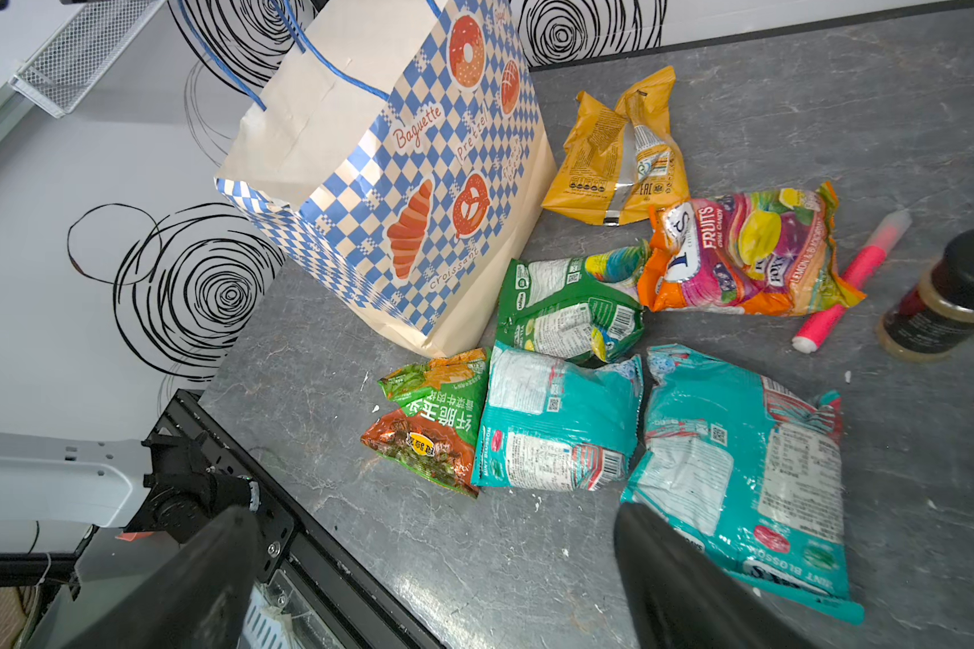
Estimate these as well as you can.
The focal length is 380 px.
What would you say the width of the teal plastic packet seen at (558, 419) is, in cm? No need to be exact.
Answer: 13
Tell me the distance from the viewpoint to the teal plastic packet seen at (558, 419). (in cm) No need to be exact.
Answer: 32
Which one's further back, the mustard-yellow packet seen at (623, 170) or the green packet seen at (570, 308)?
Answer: mustard-yellow packet
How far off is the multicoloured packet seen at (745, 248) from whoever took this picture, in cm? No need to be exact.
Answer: 33
